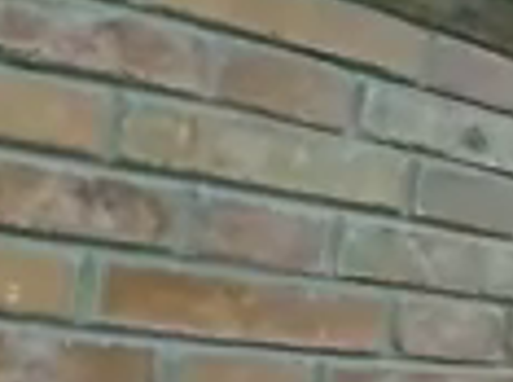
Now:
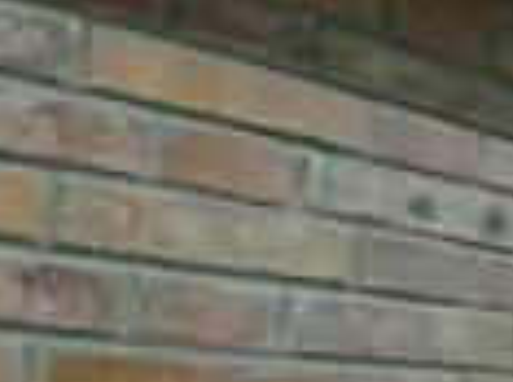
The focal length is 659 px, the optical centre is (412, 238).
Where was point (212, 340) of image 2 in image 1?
[266, 260]
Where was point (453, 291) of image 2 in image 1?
[504, 225]
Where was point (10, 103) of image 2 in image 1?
[73, 19]
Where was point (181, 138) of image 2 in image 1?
[241, 59]
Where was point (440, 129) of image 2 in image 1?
[496, 62]
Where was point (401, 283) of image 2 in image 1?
[452, 214]
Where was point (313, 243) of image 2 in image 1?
[367, 170]
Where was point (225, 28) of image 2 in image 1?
out of view
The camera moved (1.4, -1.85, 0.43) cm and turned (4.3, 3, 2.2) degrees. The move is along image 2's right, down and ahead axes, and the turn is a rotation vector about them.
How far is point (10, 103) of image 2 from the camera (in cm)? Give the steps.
Match in image 1: (73, 19)
Lens distortion: too large to triangulate
Depth by eye ≈ 41.0 cm
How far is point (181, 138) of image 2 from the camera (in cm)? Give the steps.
Match in image 1: (241, 59)
Lens distortion: too large to triangulate
Depth by eye ≈ 47.5 cm
